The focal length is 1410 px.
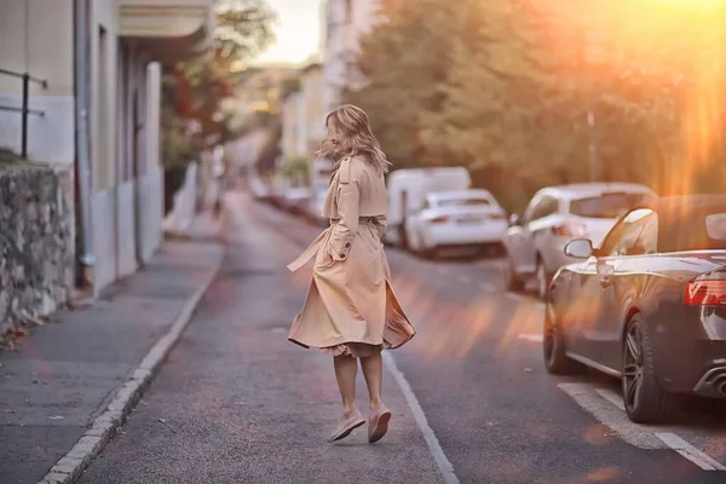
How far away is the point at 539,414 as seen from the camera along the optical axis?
30.5 feet

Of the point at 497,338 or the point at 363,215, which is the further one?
the point at 497,338

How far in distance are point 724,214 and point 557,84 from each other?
14.8 metres

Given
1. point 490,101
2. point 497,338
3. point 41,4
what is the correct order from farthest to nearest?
point 490,101
point 41,4
point 497,338

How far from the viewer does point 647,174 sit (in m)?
25.3

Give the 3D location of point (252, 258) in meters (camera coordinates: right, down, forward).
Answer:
(-2.60, 0.38, 33.09)

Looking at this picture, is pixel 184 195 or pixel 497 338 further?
pixel 184 195

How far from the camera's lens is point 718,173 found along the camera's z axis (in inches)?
744

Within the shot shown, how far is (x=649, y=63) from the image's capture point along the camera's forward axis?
18.4 meters

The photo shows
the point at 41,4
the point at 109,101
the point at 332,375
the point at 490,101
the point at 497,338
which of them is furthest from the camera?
the point at 490,101

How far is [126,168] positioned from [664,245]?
17.5 meters

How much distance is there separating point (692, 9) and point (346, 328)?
32.2 feet

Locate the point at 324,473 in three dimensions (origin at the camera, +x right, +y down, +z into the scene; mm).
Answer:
(-197, 1196, 7281)

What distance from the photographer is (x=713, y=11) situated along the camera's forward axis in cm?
1602

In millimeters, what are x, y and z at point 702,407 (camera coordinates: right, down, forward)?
(2282, 1110, 9484)

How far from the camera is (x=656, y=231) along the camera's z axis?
9.42 meters

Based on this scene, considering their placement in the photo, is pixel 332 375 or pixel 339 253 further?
pixel 332 375

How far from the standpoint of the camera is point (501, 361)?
1236 centimetres

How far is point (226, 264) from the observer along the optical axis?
99.5 ft

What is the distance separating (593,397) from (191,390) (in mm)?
2989

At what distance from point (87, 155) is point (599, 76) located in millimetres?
8765

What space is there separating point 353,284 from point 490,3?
17518 millimetres

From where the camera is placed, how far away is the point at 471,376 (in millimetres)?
11312
